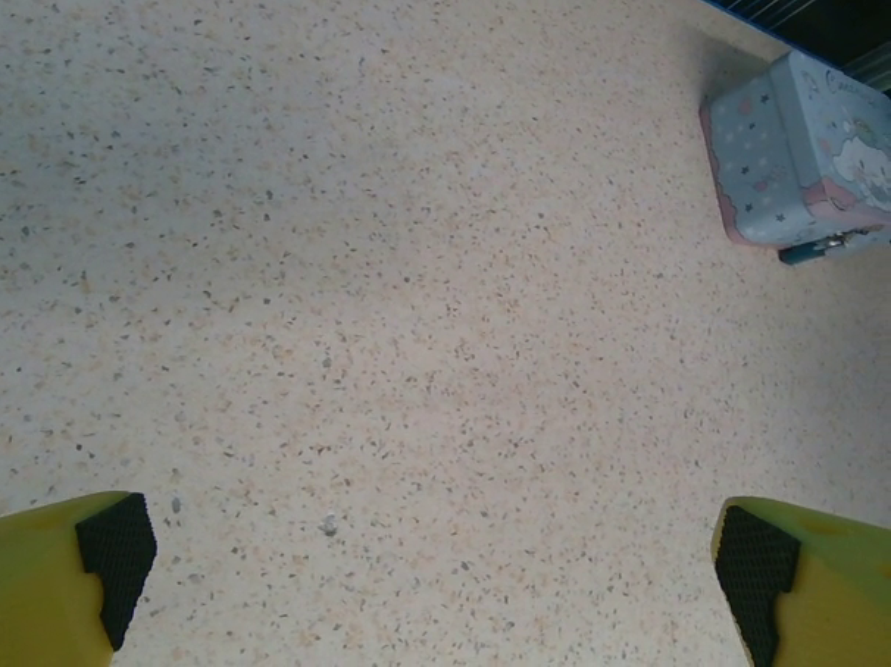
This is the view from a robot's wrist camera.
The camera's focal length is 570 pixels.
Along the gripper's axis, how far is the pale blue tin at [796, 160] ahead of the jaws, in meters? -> 0.350 metres or so.
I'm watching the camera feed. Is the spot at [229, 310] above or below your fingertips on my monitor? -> In the photo, the spot at [229, 310] is above the fingertips.
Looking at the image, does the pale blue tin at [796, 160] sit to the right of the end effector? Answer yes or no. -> yes
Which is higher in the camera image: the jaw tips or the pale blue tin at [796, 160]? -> The pale blue tin at [796, 160] is higher in the camera image.
